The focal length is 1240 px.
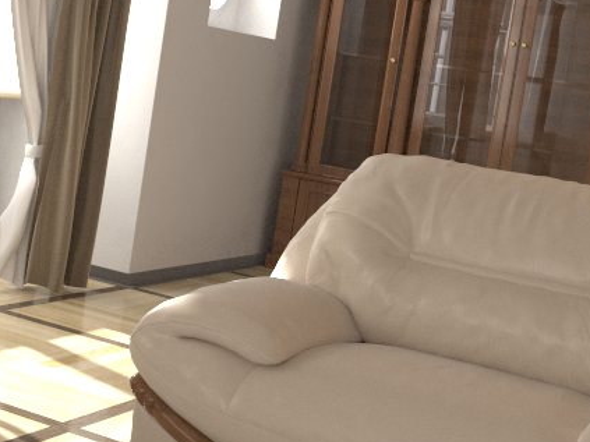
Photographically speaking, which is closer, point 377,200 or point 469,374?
point 469,374

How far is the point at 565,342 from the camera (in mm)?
2881

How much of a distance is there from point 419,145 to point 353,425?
4.17 meters

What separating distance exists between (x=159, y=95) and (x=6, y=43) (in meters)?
0.88

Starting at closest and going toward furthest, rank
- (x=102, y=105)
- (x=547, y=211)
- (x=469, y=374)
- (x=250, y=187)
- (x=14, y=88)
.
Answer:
(x=469, y=374)
(x=547, y=211)
(x=102, y=105)
(x=14, y=88)
(x=250, y=187)

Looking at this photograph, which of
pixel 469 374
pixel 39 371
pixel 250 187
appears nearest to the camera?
pixel 469 374

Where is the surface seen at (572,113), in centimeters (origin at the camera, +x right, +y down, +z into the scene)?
(135, -54, 629)

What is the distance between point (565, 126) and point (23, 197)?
9.10 ft

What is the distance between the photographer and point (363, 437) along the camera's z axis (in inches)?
99.0

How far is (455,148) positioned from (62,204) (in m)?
2.31

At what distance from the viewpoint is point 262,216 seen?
692cm

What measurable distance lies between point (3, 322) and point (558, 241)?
90.9 inches

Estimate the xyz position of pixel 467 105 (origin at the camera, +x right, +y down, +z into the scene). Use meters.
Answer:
(0.88, -0.60, 6.49)

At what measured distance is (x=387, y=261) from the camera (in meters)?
3.08

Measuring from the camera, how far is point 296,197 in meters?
6.82

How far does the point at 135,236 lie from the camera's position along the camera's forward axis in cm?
565

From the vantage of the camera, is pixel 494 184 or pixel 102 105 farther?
pixel 102 105

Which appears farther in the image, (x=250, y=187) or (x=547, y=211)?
(x=250, y=187)

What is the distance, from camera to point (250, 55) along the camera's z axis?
6392 mm

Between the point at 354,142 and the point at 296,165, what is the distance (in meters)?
0.35

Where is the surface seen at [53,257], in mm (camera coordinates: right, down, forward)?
(-1009, 155, 5138)

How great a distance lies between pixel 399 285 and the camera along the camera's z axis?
304 centimetres

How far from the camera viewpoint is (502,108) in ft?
21.0
